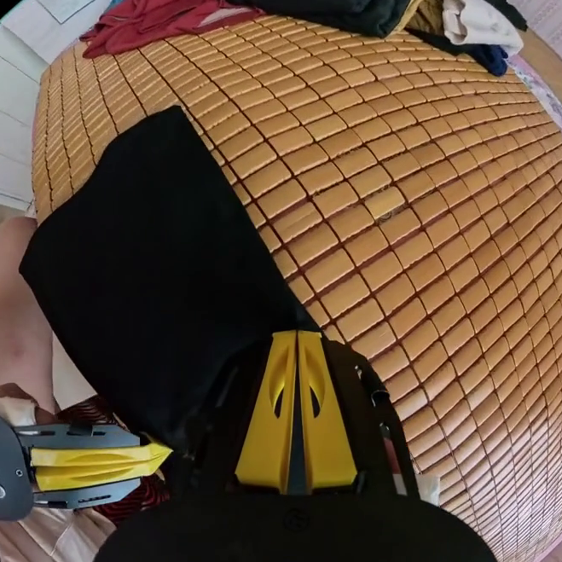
- the spot at x=104, y=183 depth (from camera): 0.198 meters.
- direct distance the spot at x=136, y=303–the spot at x=281, y=150: 0.185 meters.
- lens-to-spot at x=281, y=150 distance: 0.209 meters.
- the spot at x=464, y=294 depth (from camera): 0.190 meters.
- distance camera to the spot at x=194, y=130: 0.209 meters.
- the spot at x=136, y=303 camera range: 0.187 meters.
- the spot at x=250, y=281 camera distance: 0.191 meters.
